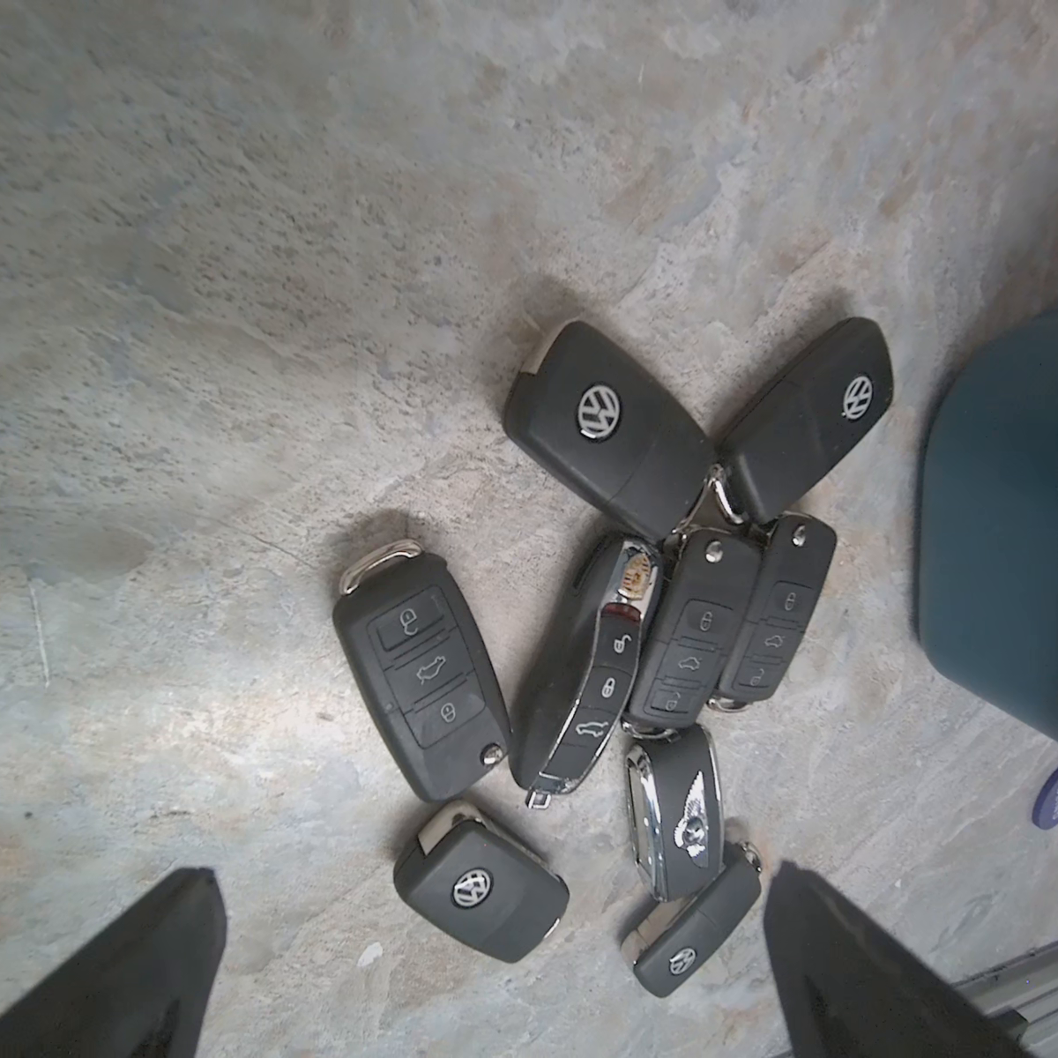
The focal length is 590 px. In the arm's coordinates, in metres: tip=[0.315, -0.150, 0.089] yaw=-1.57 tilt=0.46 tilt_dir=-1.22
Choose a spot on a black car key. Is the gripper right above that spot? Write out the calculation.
Black car key: at (410, 637)
Where the gripper would land: (394, 697)
Gap right in the picture ~ 0.005 m
Gap up in the picture ~ 0.014 m
Picture right, in the arm's axes = (cos(yaw), sin(yaw)) = (cos(-1.57), sin(-1.57)) = (0.001, -1.000)
Picture up, in the arm's axes = (-sin(yaw), cos(yaw)) = (1.000, 0.001)
Move = gap right * picture right + gap up * picture up = 0.005 * (0.001, -1.000) + 0.014 * (1.000, 0.001) = (0.014, -0.005) m
Target = tip + move = (0.315, -0.150) + (0.014, -0.005) = (0.329, -0.155) m
Length of the move = sqrt(0.014**2 + (-0.005)**2) = 0.015 m
Lined up (within 0.02 m)? 0.015 < 0.02, so yes
